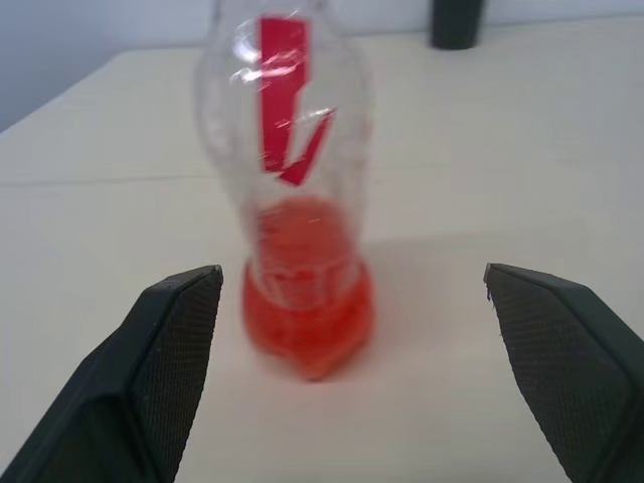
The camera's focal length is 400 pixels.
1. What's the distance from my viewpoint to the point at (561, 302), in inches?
2.8 in
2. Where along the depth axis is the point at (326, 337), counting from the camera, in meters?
0.159 m
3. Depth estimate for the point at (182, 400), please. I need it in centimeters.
7.4 cm
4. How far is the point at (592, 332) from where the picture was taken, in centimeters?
6.4 cm
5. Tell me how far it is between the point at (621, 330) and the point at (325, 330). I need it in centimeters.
10.7 cm
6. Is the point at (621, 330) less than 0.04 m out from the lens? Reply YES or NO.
NO
